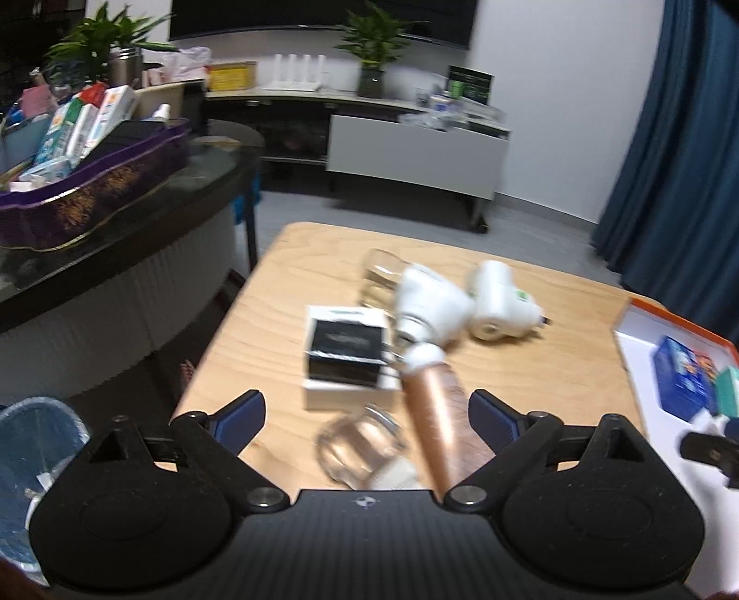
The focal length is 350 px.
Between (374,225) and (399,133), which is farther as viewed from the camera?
(374,225)

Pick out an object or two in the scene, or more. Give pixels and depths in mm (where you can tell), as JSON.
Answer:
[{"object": "white box", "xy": [344, 395], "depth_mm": 212}, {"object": "clear glass bottle", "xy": [363, 446]}, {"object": "black charger", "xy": [347, 351], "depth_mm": 202}, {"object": "rose-gold tube", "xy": [439, 416], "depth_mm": 203}]

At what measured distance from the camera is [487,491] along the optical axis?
0.06 metres

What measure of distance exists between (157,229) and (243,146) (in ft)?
0.86

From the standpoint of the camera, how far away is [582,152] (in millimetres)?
1332

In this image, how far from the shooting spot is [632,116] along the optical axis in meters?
1.11

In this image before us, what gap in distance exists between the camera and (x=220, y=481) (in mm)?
65

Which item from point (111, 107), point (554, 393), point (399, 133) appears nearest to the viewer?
point (554, 393)

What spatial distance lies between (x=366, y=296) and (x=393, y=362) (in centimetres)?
8.8

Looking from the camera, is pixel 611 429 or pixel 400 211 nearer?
pixel 611 429

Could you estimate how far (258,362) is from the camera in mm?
247

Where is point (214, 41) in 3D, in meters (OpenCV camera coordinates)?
(-0.724, -1.303, 1.112)

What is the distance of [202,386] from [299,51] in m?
1.55

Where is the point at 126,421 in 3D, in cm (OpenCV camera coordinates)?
(-7.2, 3.1, 8.2)

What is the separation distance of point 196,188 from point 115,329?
0.20 metres

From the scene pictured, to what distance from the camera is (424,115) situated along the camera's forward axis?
1.03 meters

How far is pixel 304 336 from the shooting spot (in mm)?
273

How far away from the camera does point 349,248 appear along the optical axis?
379 millimetres
